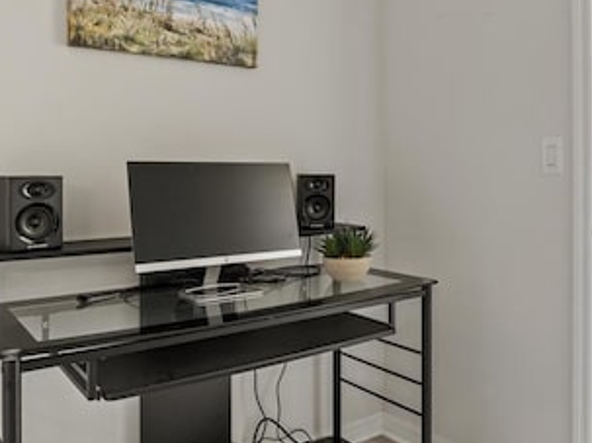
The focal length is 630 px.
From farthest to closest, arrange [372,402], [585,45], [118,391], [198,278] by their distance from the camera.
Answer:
[372,402]
[198,278]
[585,45]
[118,391]

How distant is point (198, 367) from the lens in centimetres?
162

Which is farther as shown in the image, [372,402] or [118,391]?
[372,402]

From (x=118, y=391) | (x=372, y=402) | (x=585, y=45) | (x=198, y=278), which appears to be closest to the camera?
(x=118, y=391)

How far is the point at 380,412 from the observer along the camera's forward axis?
271cm

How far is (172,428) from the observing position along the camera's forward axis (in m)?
2.20

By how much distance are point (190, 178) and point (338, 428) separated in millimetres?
1157

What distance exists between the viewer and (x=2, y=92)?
1913mm

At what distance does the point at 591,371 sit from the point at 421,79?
124 centimetres

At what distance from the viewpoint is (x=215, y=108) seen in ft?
7.39

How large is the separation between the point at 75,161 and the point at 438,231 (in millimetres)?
1285

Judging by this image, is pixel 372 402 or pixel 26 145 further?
pixel 372 402

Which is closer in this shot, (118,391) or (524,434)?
(118,391)

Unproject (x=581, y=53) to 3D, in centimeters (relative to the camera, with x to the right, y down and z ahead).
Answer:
(87, -51, 179)

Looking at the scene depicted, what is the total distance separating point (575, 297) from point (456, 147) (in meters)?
0.71

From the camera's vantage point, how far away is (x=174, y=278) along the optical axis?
83.9 inches

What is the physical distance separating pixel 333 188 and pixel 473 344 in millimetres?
774

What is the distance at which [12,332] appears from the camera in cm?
158

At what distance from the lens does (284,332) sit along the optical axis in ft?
6.25

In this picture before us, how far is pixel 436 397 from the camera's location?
247 centimetres

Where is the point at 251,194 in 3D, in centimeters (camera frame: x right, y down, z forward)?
(-14, -9, 208)

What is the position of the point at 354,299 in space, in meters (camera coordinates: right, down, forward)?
(0.18, 0.23, 1.86)

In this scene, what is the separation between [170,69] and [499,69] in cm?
111
